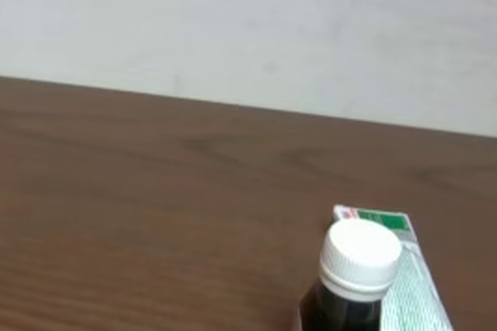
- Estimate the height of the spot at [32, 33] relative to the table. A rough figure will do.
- Around 5 centimetres.
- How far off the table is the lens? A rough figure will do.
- Around 25 centimetres.
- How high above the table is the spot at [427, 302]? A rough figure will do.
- Around 3 centimetres.
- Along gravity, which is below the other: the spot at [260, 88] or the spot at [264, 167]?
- The spot at [264, 167].
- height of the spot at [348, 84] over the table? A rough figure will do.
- Around 4 centimetres.
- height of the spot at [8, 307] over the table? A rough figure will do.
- Around 0 centimetres.
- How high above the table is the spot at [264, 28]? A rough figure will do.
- Around 8 centimetres.
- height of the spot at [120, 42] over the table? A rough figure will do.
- Around 5 centimetres.
